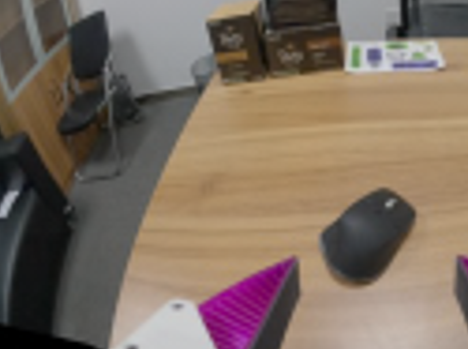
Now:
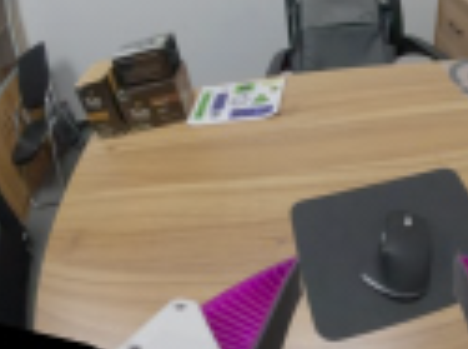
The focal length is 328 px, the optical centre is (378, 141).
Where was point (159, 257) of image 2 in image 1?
[357, 191]
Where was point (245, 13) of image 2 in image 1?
out of view
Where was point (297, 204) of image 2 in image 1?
out of view
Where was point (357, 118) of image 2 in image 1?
out of view
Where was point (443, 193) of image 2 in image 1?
out of view
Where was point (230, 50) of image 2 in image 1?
hidden
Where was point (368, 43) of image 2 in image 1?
out of view
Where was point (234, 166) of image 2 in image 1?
[418, 108]
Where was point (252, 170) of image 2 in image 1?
[440, 112]
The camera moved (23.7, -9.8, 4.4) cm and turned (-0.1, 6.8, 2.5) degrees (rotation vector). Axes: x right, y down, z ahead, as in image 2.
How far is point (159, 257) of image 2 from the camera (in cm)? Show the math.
Match in image 1: (357, 191)
Lens distortion: too large to triangulate
Depth ≈ 36.3 cm
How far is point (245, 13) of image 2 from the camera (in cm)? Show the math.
Match in image 1: out of view, so can't triangulate
Depth ≈ 158.2 cm
